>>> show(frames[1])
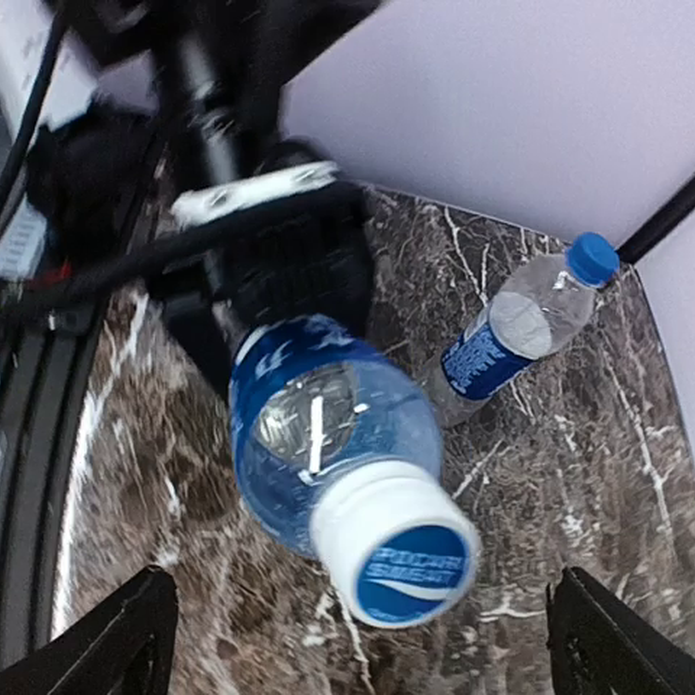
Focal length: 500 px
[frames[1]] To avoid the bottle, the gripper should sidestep left.
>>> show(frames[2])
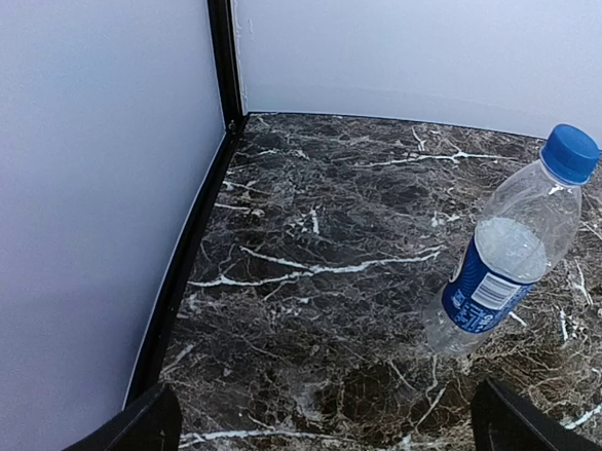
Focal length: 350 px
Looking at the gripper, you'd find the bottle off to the right in this shot.
